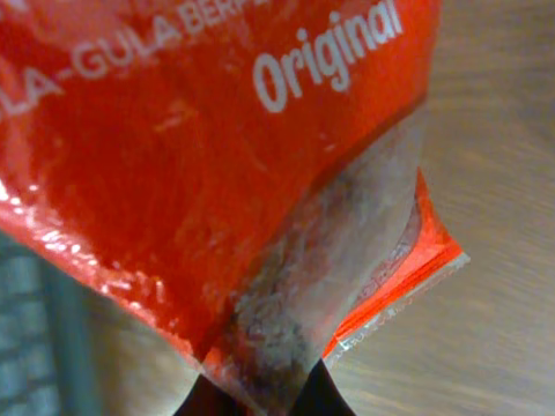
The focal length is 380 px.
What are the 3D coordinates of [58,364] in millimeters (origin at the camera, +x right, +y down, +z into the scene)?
(-179, 128, 299)

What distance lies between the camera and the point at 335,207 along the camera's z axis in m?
0.070

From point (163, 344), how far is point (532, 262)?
0.253m

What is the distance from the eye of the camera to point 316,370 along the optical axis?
66 millimetres

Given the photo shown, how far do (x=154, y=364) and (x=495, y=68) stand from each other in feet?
1.000

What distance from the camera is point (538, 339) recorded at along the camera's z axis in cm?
16.1

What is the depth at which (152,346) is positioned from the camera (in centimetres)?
30.2

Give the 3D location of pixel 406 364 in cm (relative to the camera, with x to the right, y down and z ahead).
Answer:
(6.6, 8.1, 19.3)

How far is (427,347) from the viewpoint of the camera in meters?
0.186

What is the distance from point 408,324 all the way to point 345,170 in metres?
0.145

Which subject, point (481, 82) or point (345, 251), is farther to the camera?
point (481, 82)

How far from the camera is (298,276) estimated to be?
6.7 centimetres

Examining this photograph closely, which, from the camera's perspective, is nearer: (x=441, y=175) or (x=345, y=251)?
(x=345, y=251)

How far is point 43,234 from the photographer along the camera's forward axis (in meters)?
0.050

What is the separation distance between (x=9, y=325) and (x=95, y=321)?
8.1cm

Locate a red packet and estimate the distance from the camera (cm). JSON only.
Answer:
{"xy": [163, 150], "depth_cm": 5.5}

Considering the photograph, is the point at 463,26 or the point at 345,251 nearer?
the point at 345,251

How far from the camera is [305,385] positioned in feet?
0.207
